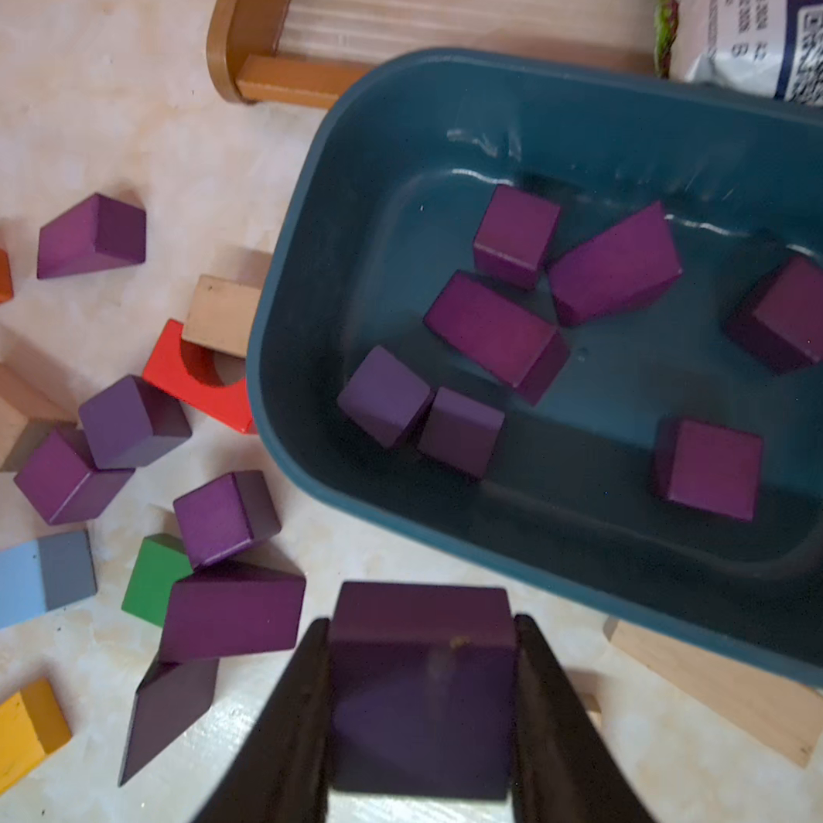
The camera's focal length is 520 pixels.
the purple brick at <486, 324> measured width: 28 millimeters
the purple brick at <486, 324> range from camera: 225 millimeters
length estimate for the purple brick at <486, 324>: 61 millimeters
